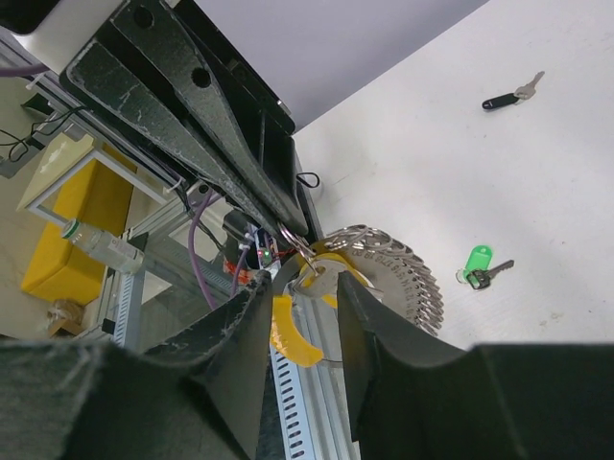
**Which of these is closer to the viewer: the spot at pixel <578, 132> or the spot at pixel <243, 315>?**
Closer: the spot at pixel <243, 315>

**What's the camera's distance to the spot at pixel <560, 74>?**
Estimated at 19.8in.

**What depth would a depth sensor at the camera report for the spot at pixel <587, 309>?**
It's about 13.7in away.

